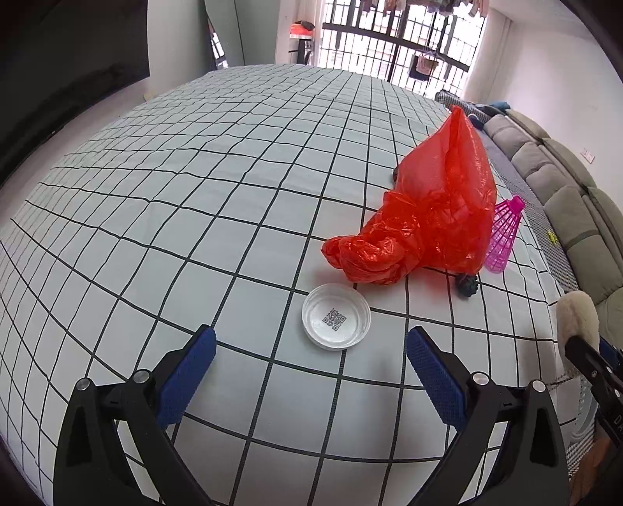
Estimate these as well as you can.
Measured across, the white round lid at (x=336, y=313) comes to 4 cm.
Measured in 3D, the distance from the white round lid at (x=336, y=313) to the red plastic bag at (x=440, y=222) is 9 cm.
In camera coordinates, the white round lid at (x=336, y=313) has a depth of 14 cm.
